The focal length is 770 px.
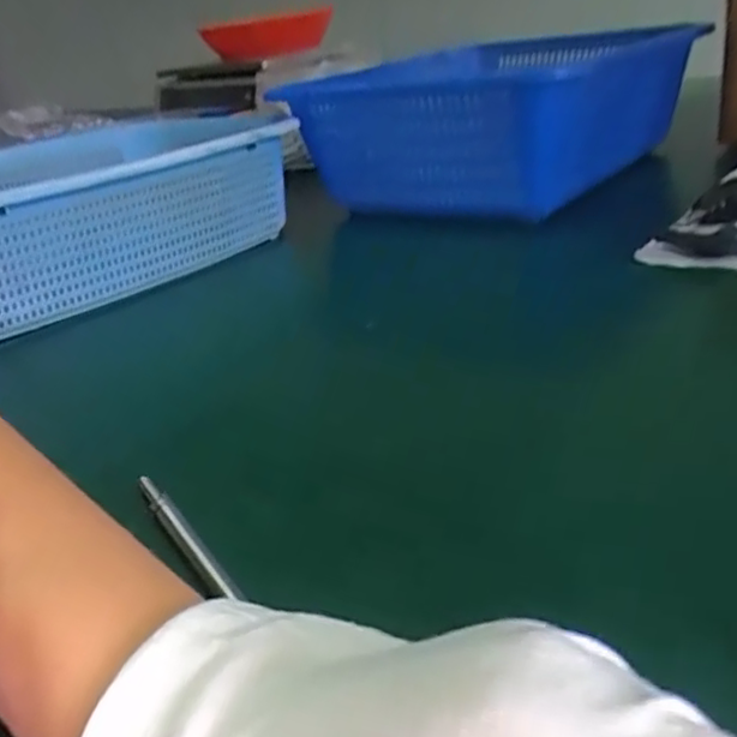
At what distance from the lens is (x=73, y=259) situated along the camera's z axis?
0.481 metres

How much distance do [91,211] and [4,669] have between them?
373mm

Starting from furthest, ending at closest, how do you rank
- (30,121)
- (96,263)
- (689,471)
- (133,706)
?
(30,121)
(689,471)
(96,263)
(133,706)

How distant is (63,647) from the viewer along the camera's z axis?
0.497ft

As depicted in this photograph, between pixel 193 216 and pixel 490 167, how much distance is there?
8.75 inches

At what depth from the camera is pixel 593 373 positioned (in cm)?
58.1

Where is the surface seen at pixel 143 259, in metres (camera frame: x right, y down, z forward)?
(-0.153, -0.074, 0.522)

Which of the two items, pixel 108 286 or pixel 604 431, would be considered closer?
pixel 108 286

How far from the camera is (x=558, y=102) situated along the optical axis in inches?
20.27

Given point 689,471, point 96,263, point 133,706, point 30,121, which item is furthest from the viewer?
point 30,121

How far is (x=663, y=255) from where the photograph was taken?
17.58 inches

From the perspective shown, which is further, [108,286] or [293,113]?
[293,113]

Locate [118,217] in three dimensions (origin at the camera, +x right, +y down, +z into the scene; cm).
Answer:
(-16.1, -9.7, 49.3)

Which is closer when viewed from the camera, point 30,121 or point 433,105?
point 433,105

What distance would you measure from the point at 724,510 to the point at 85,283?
0.485m

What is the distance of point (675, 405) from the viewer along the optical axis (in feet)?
1.820

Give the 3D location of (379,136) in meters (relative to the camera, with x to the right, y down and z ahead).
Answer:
(0.009, -0.174, 0.574)

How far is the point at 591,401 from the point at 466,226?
16.7 cm

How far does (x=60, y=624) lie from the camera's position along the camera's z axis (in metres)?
0.157

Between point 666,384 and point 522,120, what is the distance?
21.3 centimetres

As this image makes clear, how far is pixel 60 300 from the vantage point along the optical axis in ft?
1.589

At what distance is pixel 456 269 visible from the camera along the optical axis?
59.9 centimetres

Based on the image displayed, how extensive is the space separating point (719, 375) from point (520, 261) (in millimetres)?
161
